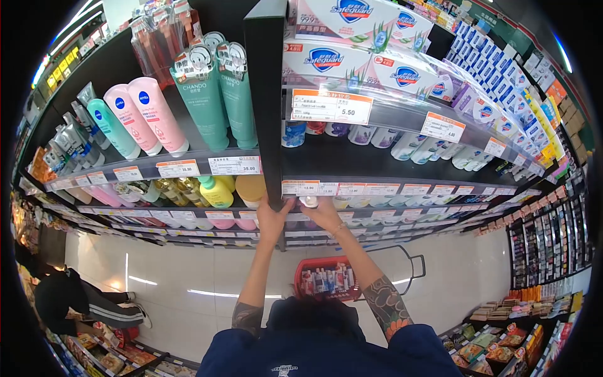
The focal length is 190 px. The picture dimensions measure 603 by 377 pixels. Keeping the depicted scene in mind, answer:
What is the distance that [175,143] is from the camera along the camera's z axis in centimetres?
26.5

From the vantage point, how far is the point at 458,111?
0.733 ft

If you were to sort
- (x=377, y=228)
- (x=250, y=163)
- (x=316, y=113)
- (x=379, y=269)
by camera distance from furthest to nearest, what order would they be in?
1. (x=377, y=228)
2. (x=379, y=269)
3. (x=250, y=163)
4. (x=316, y=113)

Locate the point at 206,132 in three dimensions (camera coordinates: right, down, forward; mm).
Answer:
(-150, -102, 255)

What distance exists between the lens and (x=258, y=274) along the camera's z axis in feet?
1.38

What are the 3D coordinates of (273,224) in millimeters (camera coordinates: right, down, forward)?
(-76, 60, 460)

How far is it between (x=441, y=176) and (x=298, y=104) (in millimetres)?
558

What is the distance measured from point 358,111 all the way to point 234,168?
8.77 inches

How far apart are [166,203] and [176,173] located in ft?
1.12

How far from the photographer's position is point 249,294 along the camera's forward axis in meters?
0.40

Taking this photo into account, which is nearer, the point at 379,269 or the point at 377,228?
the point at 379,269

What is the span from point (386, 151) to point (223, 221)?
68.3 cm

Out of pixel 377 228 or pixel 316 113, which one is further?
pixel 377 228

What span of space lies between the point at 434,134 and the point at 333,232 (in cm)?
31.4

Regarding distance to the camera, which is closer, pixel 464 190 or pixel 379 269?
pixel 379 269

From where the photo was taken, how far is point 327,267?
4.244 feet

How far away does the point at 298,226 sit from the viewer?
0.87m

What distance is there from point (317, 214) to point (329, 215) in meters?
0.03

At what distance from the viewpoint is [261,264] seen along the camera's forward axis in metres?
0.42

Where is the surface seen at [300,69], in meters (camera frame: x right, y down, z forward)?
(-0.004, -0.135, 0.168)

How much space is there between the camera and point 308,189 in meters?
0.42

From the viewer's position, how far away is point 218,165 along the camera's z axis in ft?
1.02

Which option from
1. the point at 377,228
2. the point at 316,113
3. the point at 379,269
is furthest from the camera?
the point at 377,228
